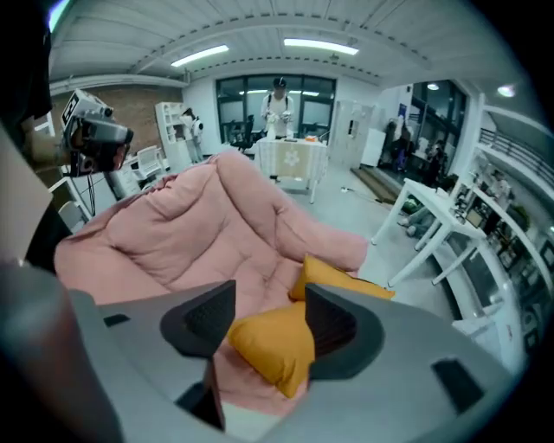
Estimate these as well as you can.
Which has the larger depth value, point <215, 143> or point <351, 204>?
Point <215, 143> is farther.
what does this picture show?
it's a wide fisheye view from a gripper facing a pink couch with yellow cushions in a large, bright indoor space.
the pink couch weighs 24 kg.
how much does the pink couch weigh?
the pink couch weighs 24 kg.
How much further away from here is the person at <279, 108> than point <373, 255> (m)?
The gap is 0.37 metres.
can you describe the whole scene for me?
a big pink padded couch sits close to the camera in a bright, white room, with gripper jaws in the foreground. further back someone stands behind a table covered with a cloth, in front of dark windows. there's a white table off to the right and long lights on the ceiling.
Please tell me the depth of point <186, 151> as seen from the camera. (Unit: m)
That's 2.89 metres.
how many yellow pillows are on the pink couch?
there are two yellow pillows.
